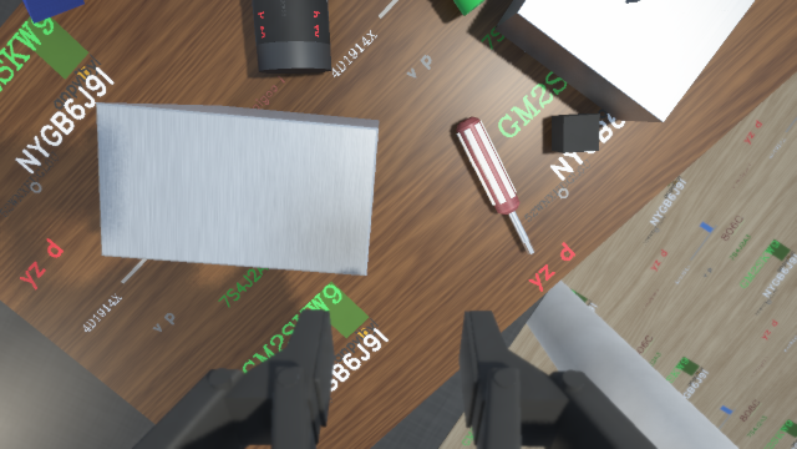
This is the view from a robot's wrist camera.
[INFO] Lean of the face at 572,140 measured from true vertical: 90°
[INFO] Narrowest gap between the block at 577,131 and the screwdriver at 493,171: 4 centimeters
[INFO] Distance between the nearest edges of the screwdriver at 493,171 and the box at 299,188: 5 centimeters
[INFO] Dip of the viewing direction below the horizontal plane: 77°
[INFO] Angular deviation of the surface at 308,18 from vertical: 56°
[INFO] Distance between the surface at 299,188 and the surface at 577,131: 21 centimeters
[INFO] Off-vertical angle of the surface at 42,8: 0°
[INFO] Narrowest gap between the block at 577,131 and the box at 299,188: 12 centimeters
